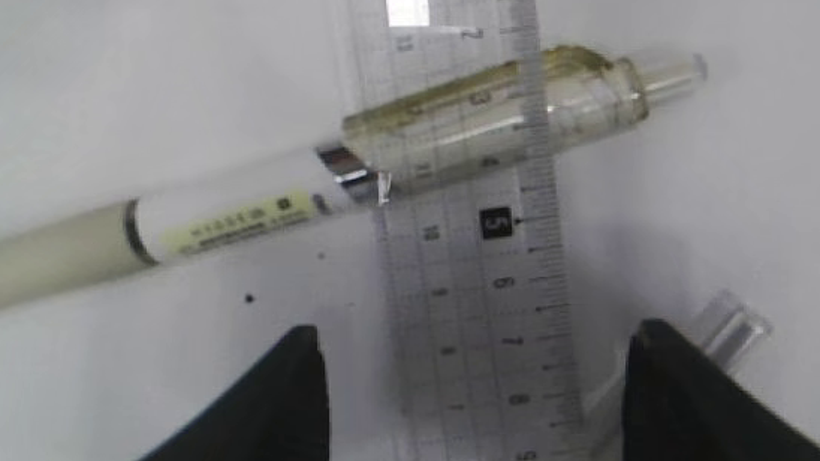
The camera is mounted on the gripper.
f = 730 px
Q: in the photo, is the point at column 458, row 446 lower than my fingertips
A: yep
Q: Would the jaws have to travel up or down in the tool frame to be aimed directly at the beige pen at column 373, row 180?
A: up
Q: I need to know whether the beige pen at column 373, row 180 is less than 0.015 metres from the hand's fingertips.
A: nope
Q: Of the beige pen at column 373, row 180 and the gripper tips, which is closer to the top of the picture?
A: the beige pen at column 373, row 180
